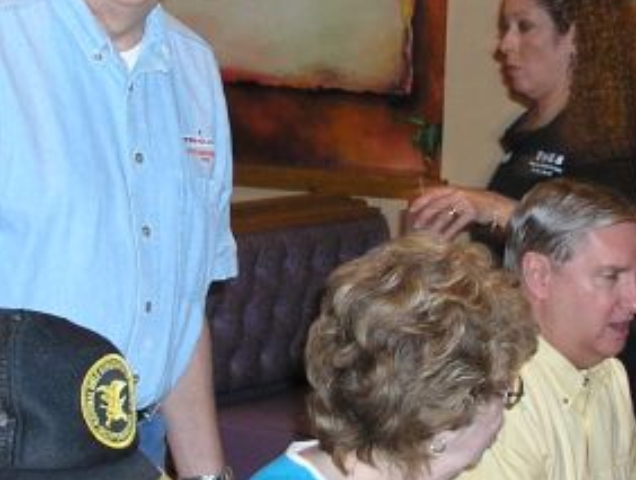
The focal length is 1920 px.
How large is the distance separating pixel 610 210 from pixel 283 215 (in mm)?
3284

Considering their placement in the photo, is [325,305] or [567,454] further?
[567,454]

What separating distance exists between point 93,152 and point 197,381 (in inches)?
18.1

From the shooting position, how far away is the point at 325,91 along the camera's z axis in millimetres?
7425

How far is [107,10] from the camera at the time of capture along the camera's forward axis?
9.63ft

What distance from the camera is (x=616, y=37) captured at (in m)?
4.87

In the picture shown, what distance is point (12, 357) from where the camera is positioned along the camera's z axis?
1.61 metres

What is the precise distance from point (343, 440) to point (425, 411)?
12 cm

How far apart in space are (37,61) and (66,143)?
0.13m

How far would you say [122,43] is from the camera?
302cm

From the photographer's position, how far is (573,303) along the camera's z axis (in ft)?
10.1

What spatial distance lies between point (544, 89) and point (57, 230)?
6.98 ft

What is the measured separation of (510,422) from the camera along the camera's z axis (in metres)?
2.93

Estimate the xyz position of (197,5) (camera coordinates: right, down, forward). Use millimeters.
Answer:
(-474, -926, 7706)

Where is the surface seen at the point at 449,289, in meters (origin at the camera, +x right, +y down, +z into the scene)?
(0.17, 0.06, 2.40)

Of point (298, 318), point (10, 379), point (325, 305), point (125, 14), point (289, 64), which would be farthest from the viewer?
point (289, 64)

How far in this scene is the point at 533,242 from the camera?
3.12 meters

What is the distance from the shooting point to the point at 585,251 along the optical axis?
10.1 ft

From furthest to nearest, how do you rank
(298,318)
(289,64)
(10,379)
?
(289,64), (298,318), (10,379)

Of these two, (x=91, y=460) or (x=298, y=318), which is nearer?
(x=91, y=460)

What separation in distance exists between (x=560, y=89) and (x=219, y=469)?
1910 mm

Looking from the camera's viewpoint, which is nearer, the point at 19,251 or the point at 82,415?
the point at 82,415

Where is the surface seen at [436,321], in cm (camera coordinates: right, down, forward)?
(15, 10, 238)
